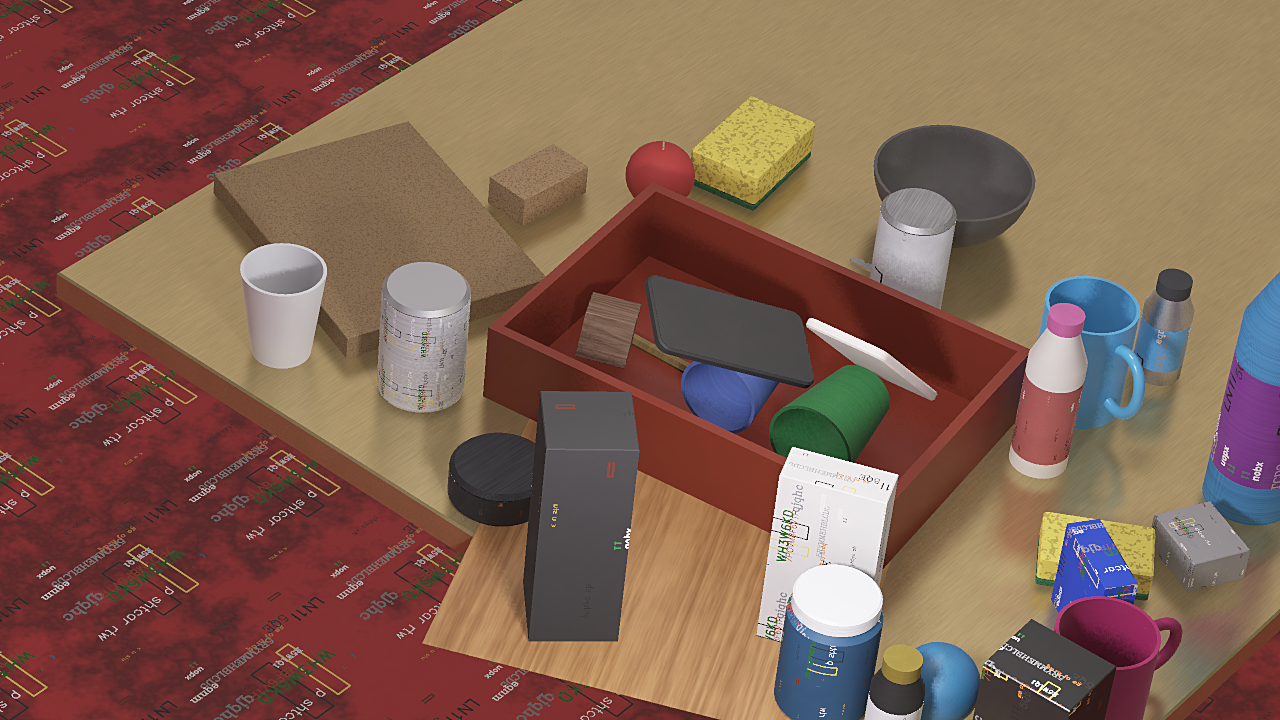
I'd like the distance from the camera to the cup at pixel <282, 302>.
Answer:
3.11 meters
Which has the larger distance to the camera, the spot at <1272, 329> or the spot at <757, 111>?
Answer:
the spot at <757, 111>
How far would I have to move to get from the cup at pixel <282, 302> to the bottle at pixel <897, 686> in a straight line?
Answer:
0.65 meters
